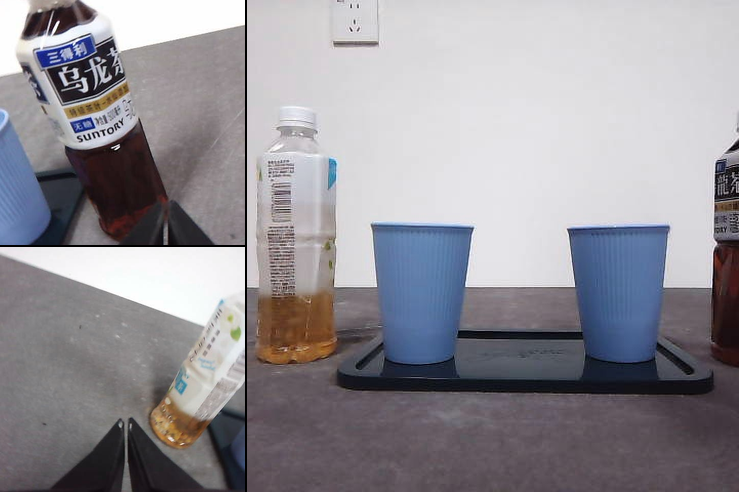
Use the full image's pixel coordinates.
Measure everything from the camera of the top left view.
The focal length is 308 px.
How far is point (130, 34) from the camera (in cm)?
69.2
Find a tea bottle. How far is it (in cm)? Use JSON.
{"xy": [90, 117], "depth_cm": 19.3}
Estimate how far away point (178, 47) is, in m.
0.64
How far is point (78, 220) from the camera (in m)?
0.30
